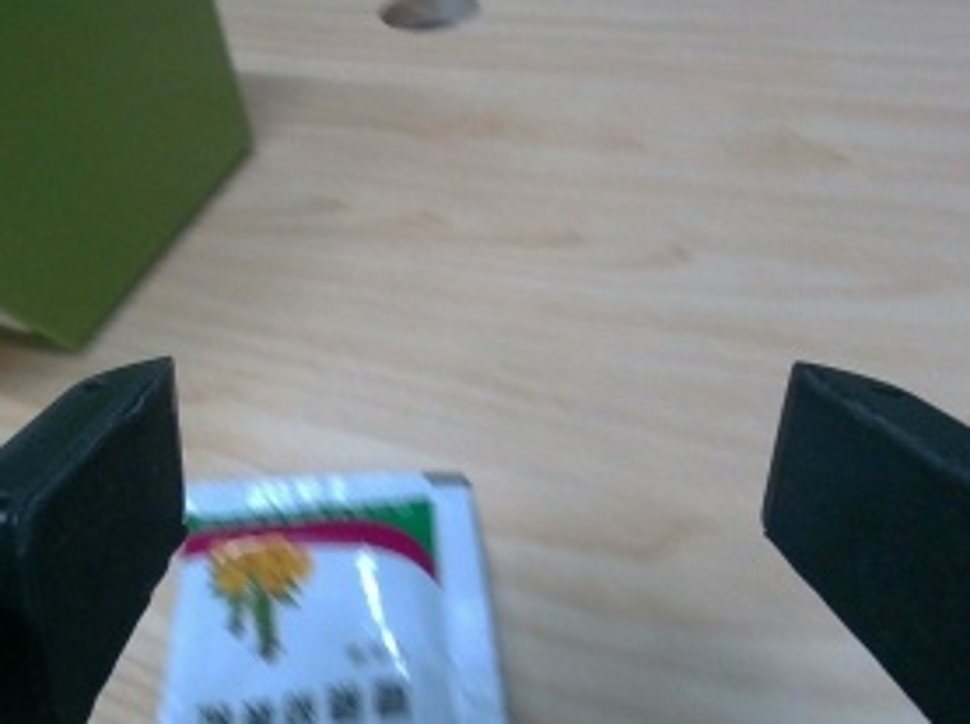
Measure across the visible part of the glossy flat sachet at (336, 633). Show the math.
True size ≈ 6.7 cm
Edges: (176, 633), (488, 633)
Apparent size = 488 - 176 = 312 px
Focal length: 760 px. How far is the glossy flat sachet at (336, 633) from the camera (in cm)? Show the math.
Distance from the camera = focal length · true size / apparent size = 760 · 6.7 / 312 = 16.3 cm
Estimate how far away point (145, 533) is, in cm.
8.3
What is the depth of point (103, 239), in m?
0.234
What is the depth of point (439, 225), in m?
0.261
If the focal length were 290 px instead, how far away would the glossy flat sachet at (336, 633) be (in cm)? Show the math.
Distance from the camera = focal length · true size / apparent size = 290 · 6.7 / 312 = 6.2 cm
